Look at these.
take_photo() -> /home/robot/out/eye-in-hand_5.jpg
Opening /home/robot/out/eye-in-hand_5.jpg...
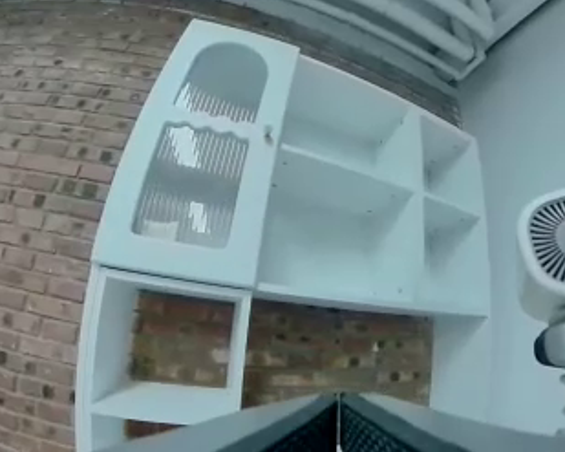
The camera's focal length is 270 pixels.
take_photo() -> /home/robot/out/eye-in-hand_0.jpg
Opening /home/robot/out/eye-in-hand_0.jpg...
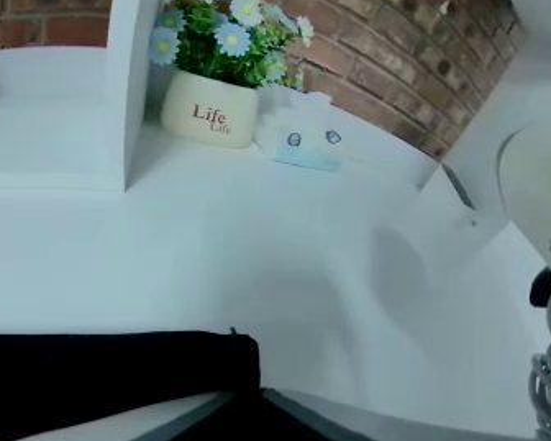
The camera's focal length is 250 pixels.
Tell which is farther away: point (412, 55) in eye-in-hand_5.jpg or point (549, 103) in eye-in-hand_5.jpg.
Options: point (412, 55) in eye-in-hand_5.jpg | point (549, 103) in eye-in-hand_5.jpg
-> point (412, 55) in eye-in-hand_5.jpg
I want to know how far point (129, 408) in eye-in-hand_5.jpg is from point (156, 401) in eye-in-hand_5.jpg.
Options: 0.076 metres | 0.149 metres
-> 0.076 metres
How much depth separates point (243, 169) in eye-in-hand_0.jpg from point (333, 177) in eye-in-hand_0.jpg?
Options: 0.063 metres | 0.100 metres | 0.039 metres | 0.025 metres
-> 0.100 metres
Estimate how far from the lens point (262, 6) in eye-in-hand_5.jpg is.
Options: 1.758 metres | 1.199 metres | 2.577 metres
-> 1.199 metres
